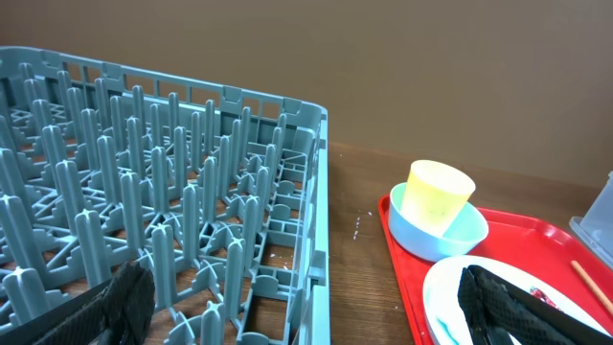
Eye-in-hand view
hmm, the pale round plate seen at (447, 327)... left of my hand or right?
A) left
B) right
B) right
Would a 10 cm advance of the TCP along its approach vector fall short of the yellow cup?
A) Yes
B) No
A) Yes
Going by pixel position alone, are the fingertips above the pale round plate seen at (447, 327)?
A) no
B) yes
B) yes
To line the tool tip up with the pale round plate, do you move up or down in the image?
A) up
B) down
B) down
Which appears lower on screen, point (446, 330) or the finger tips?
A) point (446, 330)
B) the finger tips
A) point (446, 330)
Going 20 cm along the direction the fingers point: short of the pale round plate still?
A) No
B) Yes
A) No
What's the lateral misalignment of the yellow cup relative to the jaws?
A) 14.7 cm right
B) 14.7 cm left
A) 14.7 cm right
